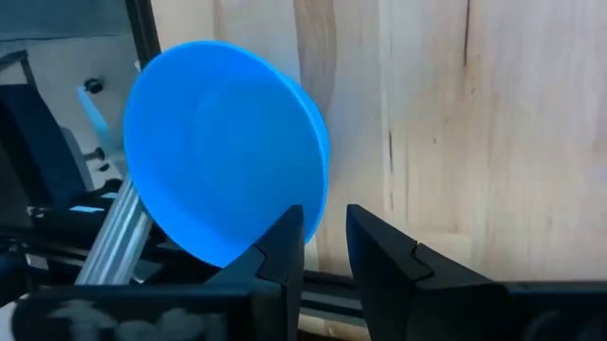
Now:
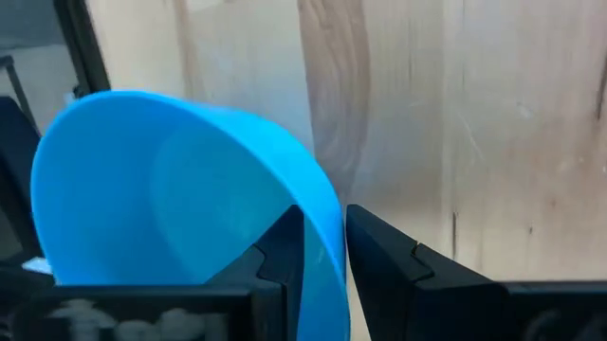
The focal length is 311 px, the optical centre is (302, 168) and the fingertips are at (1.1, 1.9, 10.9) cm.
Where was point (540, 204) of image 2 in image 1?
[439, 122]
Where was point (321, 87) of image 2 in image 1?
[306, 51]
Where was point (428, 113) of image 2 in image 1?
[371, 66]
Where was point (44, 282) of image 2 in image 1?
[92, 216]
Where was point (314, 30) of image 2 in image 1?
[303, 15]
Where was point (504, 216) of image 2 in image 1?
[419, 132]
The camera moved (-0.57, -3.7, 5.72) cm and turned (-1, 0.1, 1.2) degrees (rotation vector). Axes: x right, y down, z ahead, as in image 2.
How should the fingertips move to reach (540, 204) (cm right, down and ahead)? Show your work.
Match in image 1: (439, 122)
Lens distortion: small
Corrected for the turn = (439, 122) rotated by (1, -0.1, -1.2) degrees = (438, 114)
Parallax in x = 438 - 540 = -102 px
Pixels from centre = 438 - 302 = 136 px
Depth = (focal length · move right - pixels from centre · move ahead) / parallax = (311 · (-0.57) - 136 · 5.72) / (-102) = (-177.27 - 777.92) / (-102) = -955.19 / (-102) = 9.4 cm
Right of the camera = (x - centre x) · depth / focal length = (540 - 302) · 9.4 / 311 = 7.2 cm
Down from the camera = (y - centre y) · depth / focal length = (204 - 168) · 9.4 / 311 = 1.1 cm
Offset = (right, down, depth) - fingertips = (7.2, 1.1, 9.4) - (1.1, 1.9, 10.9) = (6.1, -0.8, -1.5) cm
Would the fingertips close on that exact spot? no
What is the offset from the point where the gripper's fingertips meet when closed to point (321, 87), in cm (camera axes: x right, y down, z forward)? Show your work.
Match in image 1: (306, 51)
Lens distortion: small
Corrected for the turn = (306, 51) rotated by (1, -0.1, -1.2) degrees = (303, 45)
Parallax in y = 45 - 87 = -42 px
Pixels from centre = 45 - 168 = -123 px
Depth = (focal length · move down - pixels from centre · move ahead) / parallax = (311 · (-3.7) - (-123) · 5.72) / (-42) = (-1150.7 - (-703.56)) / (-42) = -447.14 / (-42) = 10.6 cm
Right of the camera = (x - centre x) · depth / focal length = (321 - 302) · 10.6 / 311 = 0.6 cm
Down from the camera = (y - centre y) · depth / focal length = (87 - 168) · 10.6 / 311 = -2.8 cm
Offset = (right, down, depth) - fingertips = (0.6, -2.8, 10.6) - (1.1, 1.9, 10.9) = (-0.5, -4.7, -0.3) cm
Would the fingertips close on that exact spot? no
